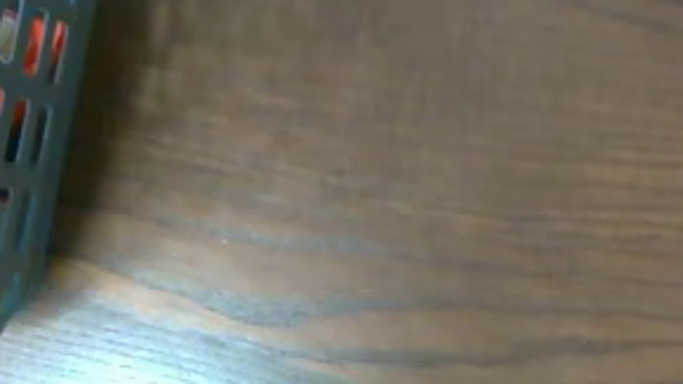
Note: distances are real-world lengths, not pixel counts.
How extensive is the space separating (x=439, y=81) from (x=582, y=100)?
2.59 inches

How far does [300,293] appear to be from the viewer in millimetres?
358

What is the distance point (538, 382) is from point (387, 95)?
14.7 cm

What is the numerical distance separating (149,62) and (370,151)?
0.117 m

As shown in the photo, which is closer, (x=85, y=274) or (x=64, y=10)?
(x=64, y=10)

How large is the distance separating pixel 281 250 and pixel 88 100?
0.122 metres

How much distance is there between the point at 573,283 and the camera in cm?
34.2

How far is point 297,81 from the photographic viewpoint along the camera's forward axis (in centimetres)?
36.3

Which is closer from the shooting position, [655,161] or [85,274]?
[655,161]

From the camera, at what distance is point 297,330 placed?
0.357 metres

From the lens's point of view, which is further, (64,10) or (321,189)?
(321,189)

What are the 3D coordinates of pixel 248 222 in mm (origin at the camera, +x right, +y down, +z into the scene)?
(-44, 14, 363)

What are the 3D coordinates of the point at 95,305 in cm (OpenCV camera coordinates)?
(-11.8, 5.4, 37.0)

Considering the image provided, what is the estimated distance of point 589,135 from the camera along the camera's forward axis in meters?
0.345

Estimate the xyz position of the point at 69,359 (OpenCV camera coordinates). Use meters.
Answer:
(-0.131, 0.081, 0.371)

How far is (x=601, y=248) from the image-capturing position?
1.120 ft

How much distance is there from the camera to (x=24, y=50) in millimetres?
294

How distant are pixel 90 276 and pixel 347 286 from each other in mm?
125

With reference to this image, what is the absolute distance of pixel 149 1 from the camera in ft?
1.230

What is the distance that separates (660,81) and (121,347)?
28.0cm

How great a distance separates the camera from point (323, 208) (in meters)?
0.359
